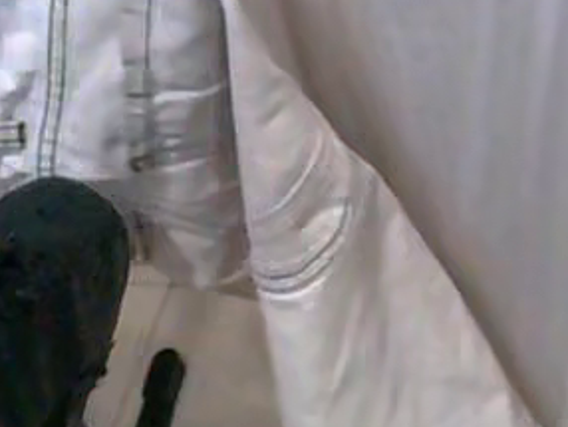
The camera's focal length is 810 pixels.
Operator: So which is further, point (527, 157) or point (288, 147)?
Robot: Point (527, 157).
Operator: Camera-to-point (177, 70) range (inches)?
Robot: 11.4 inches.
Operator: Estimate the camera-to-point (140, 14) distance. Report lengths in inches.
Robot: 11.0 inches.
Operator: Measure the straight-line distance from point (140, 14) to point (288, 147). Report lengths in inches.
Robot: 2.8 inches.
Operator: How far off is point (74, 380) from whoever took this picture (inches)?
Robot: 3.3 inches.
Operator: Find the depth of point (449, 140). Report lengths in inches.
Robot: 16.7 inches.
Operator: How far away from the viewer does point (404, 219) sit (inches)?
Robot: 14.9 inches.
